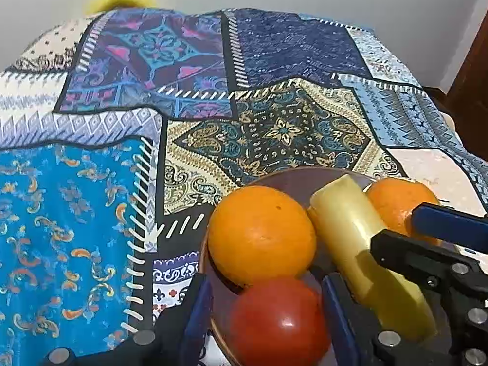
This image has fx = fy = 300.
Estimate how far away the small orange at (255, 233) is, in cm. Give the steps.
Actual span ≈ 5.8 cm
Endpoints: (207, 242), (312, 224)
Span in pixels = √((312 - 207)² + (242 - 224)²) = 107 px
Depth = focal length × actual span / span in pixels = 300 × 5.8 / 107 = 16.3 cm
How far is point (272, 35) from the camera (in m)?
0.406
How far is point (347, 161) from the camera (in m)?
0.277
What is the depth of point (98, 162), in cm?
21.7
